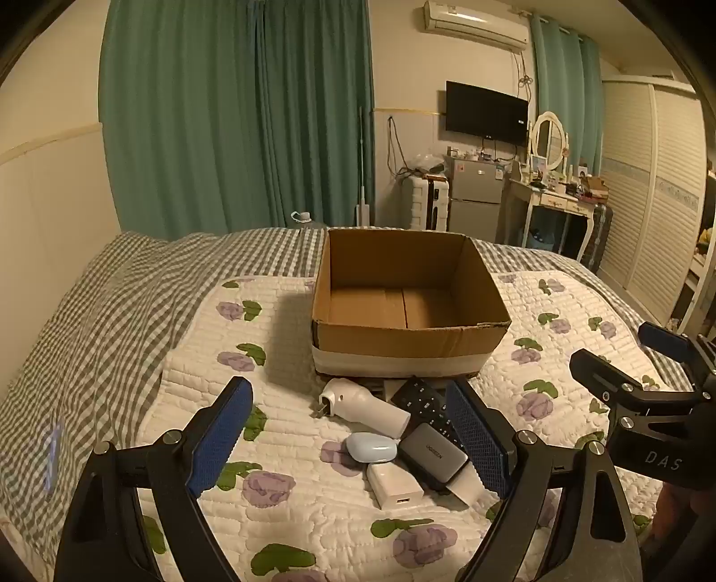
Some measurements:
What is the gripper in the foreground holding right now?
Nothing, its jaws are open
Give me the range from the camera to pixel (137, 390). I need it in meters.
Around 0.236 metres.
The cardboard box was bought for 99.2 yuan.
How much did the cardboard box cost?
The cardboard box cost 99.2 yuan.
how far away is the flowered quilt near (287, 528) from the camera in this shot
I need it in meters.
The flowered quilt near (287, 528) sits about 0.155 metres away.
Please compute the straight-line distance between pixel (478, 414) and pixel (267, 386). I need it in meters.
Straight line: 0.263 metres.
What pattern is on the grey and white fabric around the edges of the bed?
A checked pattern
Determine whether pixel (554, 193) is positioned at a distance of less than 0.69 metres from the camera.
No.
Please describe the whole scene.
This is a bedroom with an open cardboard box on a bed and a small pile of items, including a white handheld device, in front of it. Black gripper arms with blue pads reach in from the edges of the view. In the background are green curtains, a wall-mounted TV, an air conditioner, a small fridge and a dressing table with a mirror.
